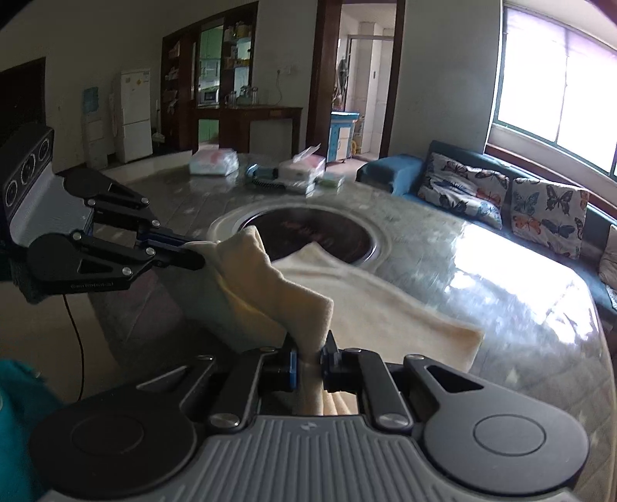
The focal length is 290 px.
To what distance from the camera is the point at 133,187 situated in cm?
67.4

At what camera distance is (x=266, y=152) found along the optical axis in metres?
2.823

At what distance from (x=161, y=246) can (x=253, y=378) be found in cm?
16.8

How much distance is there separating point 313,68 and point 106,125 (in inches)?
129.13

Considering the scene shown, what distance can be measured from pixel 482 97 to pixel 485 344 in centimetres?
210.0

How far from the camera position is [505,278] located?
0.426m

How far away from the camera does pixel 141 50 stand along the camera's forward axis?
2946 mm

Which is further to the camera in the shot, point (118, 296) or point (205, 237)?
point (205, 237)

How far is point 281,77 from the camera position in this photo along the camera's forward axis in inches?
94.57

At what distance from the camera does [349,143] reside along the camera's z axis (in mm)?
3600

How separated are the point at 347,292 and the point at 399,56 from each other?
2279mm

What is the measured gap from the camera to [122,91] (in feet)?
9.072

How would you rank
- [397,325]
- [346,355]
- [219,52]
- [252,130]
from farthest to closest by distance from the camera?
[219,52] > [252,130] > [397,325] > [346,355]

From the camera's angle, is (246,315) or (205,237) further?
(205,237)

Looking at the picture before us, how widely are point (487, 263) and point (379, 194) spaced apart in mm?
344

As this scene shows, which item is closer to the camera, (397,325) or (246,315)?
(246,315)

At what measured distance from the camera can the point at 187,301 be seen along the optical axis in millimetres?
242

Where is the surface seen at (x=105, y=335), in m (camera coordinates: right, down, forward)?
(-0.231, 0.076, 0.263)

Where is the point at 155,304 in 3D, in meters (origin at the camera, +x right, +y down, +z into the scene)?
(-0.187, 0.044, 0.317)

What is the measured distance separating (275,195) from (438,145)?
1.747 metres

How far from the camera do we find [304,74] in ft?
7.443

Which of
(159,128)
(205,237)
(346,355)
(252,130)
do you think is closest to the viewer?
(346,355)

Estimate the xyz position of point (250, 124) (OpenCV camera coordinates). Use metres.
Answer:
(-0.574, -1.441, 2.599)
